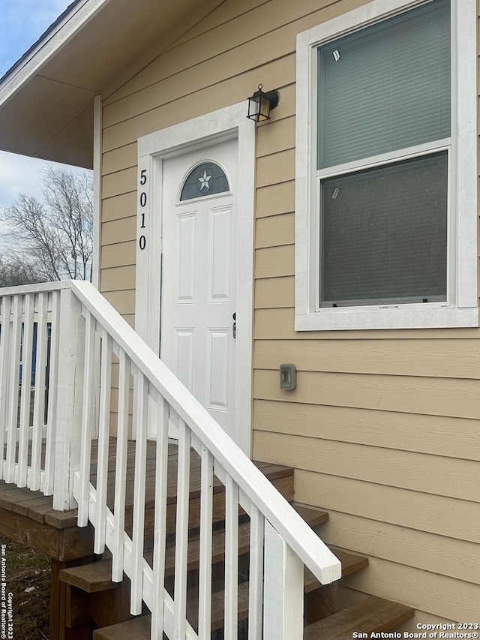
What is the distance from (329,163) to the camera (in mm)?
3109

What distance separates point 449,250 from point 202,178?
5.88ft

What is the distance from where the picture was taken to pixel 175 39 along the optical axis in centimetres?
401

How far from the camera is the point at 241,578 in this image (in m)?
2.88

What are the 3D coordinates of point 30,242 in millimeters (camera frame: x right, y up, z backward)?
(-5224, 1925, -15578)

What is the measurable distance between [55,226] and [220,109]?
12.8m

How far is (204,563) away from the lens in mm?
2016

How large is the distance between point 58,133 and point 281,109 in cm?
256

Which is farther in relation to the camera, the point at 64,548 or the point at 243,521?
the point at 243,521

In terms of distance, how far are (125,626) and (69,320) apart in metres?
1.18

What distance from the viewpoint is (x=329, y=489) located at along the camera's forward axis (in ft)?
9.78

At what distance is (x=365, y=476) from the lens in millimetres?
2842

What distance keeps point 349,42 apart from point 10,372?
2.27 metres

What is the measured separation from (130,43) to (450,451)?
127 inches

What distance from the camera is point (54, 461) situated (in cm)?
265

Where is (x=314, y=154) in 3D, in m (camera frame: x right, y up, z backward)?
(0.38, 0.84, -3.16)

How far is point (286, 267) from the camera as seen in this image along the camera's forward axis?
128 inches

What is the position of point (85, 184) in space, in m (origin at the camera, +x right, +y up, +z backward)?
(-3.97, 3.50, -16.09)

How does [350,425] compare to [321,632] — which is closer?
[321,632]

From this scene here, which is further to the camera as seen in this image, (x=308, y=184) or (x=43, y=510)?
(x=308, y=184)

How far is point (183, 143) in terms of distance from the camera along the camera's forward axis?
3.91 meters
